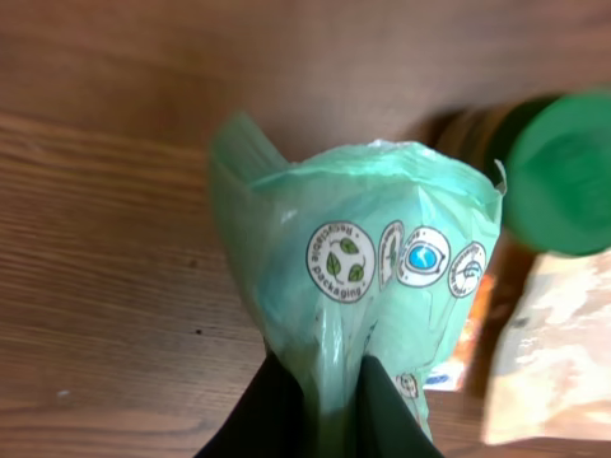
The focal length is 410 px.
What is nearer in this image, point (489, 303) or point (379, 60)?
point (379, 60)

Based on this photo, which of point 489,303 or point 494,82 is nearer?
point 494,82

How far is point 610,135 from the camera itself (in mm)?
149

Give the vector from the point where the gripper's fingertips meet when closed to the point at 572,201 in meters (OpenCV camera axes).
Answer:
(0.099, -0.044, 0.058)

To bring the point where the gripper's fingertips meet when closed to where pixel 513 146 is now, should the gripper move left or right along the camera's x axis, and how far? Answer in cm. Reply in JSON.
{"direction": "right", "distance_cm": 7.5}

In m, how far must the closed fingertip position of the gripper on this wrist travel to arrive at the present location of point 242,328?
0.156

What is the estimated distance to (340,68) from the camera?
8.56 inches

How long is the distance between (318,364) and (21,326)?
0.765ft

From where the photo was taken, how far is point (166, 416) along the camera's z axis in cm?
25.4

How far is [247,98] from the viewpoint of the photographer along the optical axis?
218mm

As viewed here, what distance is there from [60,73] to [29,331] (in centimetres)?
14.3

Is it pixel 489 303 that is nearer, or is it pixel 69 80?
pixel 69 80

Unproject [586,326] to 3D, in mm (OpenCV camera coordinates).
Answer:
(160, 55, 226)

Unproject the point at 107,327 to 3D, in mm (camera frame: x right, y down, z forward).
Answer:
(-113, 56, 240)

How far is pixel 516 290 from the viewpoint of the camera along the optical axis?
249mm

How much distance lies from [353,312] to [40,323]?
230 mm

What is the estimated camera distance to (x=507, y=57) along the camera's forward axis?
0.724 feet

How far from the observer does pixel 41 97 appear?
0.698 ft

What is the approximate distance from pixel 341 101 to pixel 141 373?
194 millimetres

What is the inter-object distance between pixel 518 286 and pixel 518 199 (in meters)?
0.119

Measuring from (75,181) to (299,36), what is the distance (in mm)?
140

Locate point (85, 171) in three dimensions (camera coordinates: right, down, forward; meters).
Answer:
(-0.115, -0.030, 0.221)

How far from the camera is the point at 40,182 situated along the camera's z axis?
0.221 meters

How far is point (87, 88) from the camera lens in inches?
8.39

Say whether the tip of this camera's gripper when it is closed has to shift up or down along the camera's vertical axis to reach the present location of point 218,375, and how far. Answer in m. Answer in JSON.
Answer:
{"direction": "down", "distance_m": 0.054}
